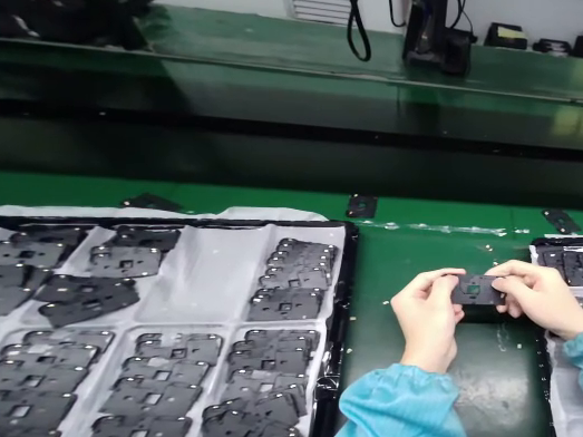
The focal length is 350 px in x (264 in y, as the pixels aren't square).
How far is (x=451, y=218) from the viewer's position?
0.518 metres

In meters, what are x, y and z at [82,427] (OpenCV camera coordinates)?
(-0.170, 0.239, 0.379)

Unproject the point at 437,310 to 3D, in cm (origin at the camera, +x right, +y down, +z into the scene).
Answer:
(11.0, 10.2, 28.5)

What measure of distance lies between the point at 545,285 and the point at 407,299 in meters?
0.138

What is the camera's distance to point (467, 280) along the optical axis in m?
0.322

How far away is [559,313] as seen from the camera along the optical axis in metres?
0.254

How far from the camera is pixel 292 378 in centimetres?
35.7

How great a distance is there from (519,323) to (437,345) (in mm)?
146

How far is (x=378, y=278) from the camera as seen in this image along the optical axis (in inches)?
17.19

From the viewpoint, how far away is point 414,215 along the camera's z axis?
54.0 centimetres

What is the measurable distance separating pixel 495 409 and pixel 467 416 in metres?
0.030

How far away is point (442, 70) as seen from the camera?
959 millimetres

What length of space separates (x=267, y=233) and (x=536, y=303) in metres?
0.359

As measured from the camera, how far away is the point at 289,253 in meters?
0.492

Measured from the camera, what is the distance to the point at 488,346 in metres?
0.325

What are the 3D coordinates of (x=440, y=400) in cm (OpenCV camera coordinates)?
(9.6, 18.6, 23.4)
